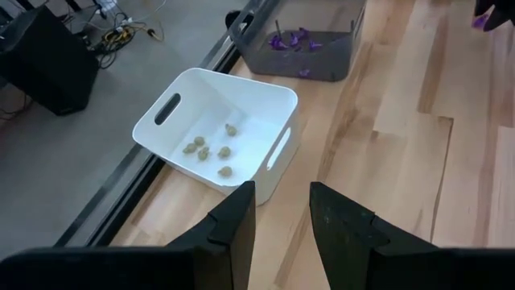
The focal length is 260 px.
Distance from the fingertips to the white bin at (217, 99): 32 centimeters.
